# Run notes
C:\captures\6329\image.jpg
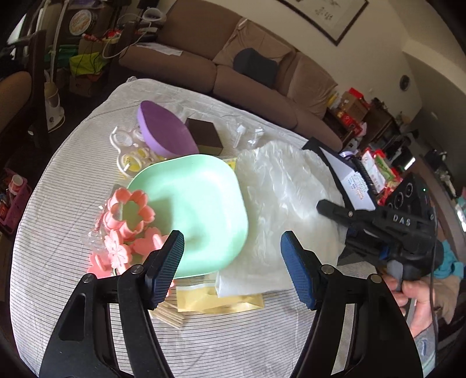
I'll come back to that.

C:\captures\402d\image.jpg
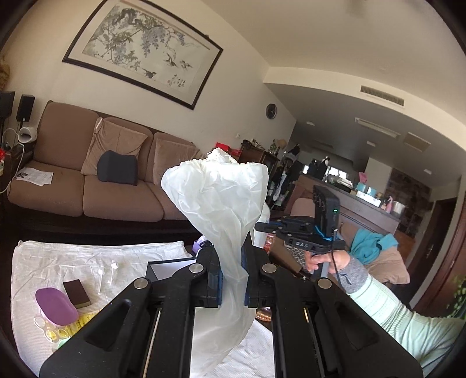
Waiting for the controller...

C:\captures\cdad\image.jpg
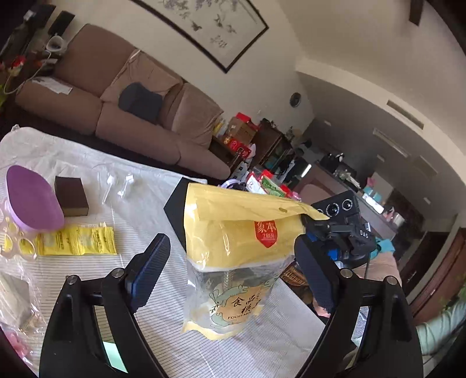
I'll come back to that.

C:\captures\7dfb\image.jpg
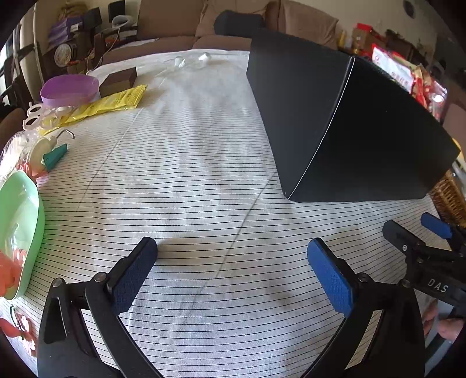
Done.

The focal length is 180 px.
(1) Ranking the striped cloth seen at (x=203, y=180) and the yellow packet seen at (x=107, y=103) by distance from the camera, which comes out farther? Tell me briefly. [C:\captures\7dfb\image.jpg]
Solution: The yellow packet is more distant.
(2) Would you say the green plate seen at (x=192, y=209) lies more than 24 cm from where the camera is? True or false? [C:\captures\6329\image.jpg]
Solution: False
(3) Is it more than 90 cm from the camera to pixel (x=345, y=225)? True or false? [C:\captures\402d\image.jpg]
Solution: True
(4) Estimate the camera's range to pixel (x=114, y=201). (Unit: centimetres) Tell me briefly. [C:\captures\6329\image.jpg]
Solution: That's 14.1 cm.
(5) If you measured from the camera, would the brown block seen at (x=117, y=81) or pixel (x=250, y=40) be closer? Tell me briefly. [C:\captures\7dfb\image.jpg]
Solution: Going with the brown block seen at (x=117, y=81).
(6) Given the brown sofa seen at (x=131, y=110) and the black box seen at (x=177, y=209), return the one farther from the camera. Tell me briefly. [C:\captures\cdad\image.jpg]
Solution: The more distant is the brown sofa.
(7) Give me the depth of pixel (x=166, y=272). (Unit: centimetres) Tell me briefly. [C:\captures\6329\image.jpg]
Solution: 8.0 cm, roughly.
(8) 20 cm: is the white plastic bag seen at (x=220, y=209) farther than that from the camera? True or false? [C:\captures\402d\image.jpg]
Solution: False
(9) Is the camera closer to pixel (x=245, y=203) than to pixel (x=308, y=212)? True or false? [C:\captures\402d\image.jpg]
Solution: True
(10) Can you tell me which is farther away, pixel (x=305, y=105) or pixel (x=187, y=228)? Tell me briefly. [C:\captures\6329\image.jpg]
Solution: I think pixel (x=305, y=105).
